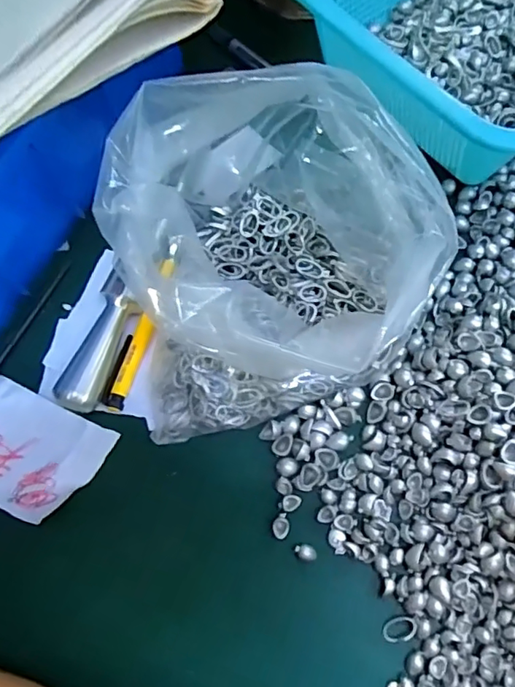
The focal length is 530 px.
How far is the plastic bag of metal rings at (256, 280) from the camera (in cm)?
26.2
